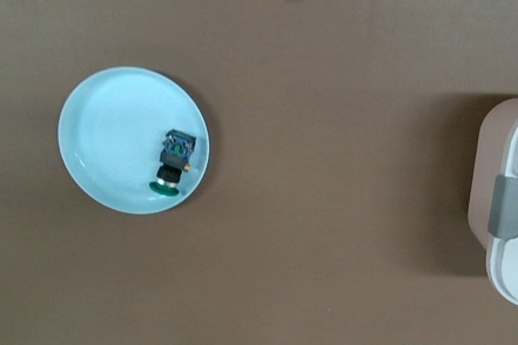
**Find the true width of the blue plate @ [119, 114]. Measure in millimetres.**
~188 mm

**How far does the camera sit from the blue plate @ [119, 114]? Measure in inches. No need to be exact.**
~22 in

